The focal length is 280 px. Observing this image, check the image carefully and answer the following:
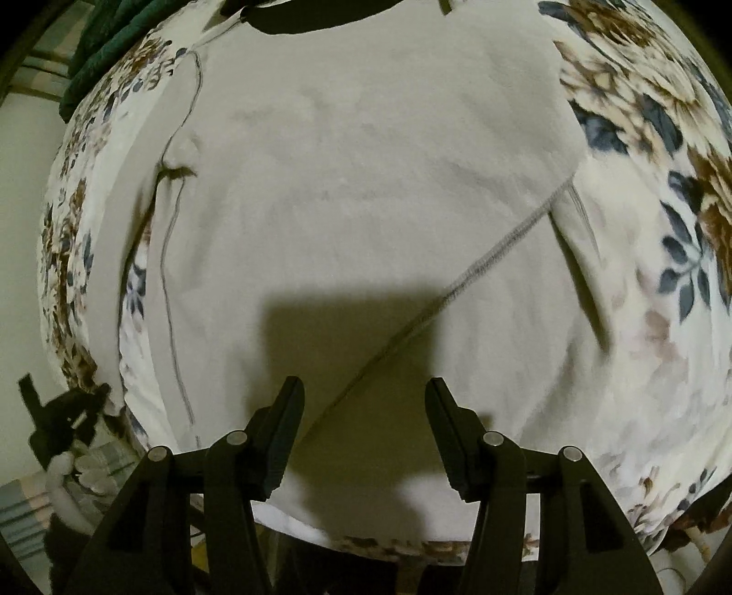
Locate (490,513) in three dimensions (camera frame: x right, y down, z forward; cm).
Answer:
(2.8, 4.5, 4.6)

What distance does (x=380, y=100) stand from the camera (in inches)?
4.98

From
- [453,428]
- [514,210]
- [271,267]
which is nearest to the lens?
[453,428]

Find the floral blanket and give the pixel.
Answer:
(664, 183)

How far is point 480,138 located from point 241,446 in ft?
0.542

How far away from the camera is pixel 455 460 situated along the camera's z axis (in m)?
0.074

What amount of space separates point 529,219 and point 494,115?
61mm

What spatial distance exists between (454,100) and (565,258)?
0.102 metres

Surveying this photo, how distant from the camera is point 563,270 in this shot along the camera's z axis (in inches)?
4.44

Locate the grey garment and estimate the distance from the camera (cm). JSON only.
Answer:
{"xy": [366, 206], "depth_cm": 13.2}

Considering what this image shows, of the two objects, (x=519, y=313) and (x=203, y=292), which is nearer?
(x=519, y=313)

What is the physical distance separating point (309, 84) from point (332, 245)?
11.7 cm

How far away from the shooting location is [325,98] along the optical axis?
0.134 m

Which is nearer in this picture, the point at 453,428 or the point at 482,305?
the point at 453,428

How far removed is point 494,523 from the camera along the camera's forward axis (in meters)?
0.043

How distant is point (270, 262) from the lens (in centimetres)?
14.8

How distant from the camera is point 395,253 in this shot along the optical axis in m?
0.130

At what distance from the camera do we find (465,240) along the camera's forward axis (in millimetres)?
122

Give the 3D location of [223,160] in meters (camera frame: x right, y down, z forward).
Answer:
(-0.098, -0.104, 0.156)
